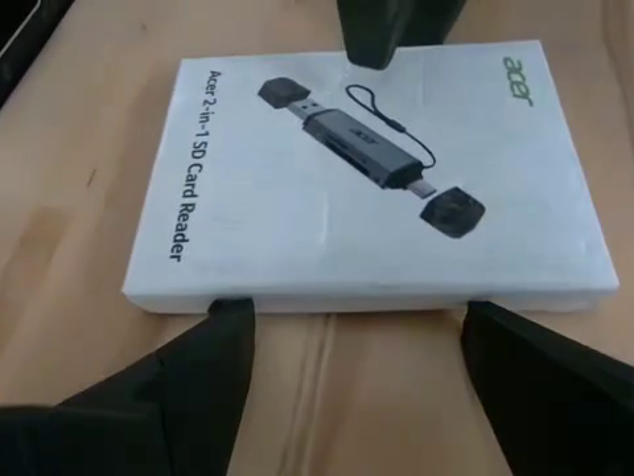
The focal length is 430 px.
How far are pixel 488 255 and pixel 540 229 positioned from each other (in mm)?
15

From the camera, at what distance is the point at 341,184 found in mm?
113

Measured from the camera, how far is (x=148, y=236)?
0.11 metres

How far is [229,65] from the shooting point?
14.3cm

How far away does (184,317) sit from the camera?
0.11m

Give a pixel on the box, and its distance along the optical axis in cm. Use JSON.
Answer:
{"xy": [355, 294], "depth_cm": 10.1}

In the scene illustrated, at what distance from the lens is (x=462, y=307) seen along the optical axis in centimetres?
10.8

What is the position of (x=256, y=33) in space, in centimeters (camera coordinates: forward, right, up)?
(16.4, -2.3, 7.8)

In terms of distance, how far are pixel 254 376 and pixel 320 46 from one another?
117 mm

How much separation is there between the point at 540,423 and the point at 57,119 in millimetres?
172

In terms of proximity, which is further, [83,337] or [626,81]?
[626,81]

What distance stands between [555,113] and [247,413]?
11.5cm

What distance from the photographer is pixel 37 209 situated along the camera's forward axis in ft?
0.45

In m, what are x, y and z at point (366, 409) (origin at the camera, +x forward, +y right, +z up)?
(0.099, 0.012, -0.040)

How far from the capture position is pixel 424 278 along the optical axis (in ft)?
0.32

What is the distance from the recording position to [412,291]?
9.9 cm

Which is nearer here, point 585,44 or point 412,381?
point 412,381

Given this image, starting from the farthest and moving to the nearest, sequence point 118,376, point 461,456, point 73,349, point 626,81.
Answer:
point 626,81 → point 73,349 → point 461,456 → point 118,376
